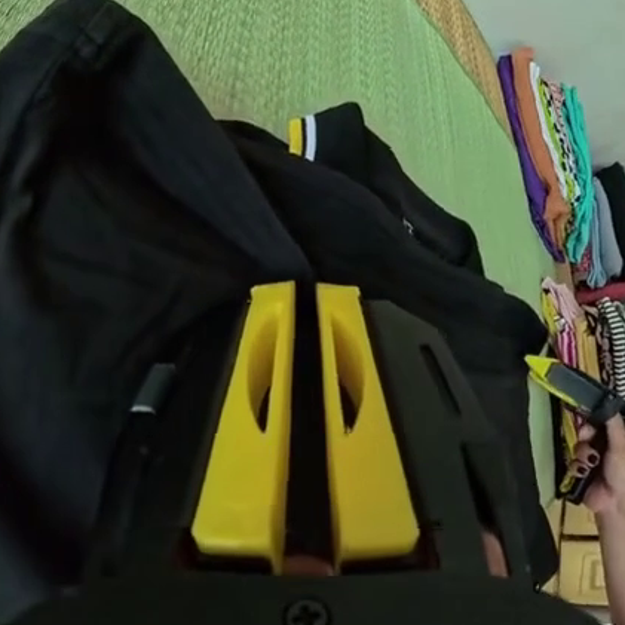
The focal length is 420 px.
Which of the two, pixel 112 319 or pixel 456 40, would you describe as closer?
pixel 112 319

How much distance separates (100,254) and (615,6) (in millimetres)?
1392

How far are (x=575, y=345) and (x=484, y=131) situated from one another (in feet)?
1.69

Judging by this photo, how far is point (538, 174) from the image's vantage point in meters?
0.95

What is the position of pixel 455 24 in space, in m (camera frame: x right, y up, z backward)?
(0.312, 0.622, -0.740)

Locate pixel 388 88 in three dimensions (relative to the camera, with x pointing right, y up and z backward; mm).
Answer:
(87, 255, -429)

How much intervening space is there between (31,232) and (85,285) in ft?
0.10

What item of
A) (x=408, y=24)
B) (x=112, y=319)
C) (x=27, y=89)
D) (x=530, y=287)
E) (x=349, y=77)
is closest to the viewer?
(x=27, y=89)

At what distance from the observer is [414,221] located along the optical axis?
0.40m

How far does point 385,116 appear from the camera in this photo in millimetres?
412

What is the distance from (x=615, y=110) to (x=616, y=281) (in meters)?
0.67

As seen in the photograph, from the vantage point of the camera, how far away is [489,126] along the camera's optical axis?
774 mm

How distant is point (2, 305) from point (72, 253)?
36 millimetres

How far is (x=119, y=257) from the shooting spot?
0.509ft

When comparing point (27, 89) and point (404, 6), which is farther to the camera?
point (404, 6)

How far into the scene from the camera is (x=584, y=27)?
87.5 cm

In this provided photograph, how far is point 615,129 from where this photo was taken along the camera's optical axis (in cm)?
130.0

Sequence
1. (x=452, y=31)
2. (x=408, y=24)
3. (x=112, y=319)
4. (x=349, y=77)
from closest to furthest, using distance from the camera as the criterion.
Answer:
1. (x=112, y=319)
2. (x=349, y=77)
3. (x=408, y=24)
4. (x=452, y=31)

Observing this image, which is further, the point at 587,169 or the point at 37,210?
the point at 587,169

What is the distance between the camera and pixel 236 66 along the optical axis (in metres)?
0.25

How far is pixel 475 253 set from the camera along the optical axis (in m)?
0.48

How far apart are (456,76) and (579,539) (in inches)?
83.87

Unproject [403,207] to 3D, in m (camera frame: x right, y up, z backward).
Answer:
(0.085, 0.098, -0.375)
